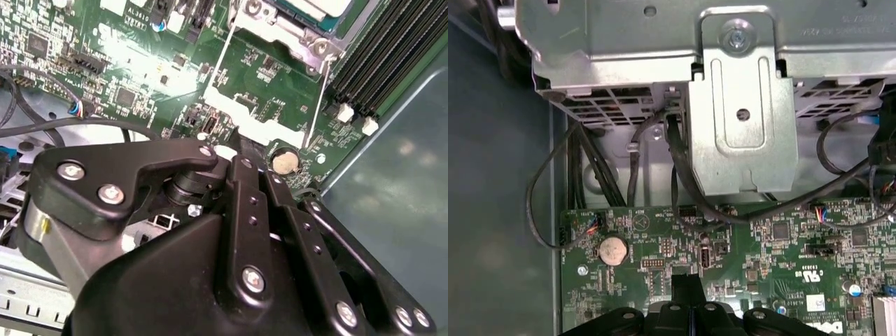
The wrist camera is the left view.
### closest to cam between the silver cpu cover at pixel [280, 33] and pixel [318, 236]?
Pixel [318, 236]

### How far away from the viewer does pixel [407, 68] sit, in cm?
17.0 cm

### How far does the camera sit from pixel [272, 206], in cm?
10.8 cm

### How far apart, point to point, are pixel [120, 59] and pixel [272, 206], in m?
0.135 m

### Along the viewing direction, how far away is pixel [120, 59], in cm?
17.4 cm

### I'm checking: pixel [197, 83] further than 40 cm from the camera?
No

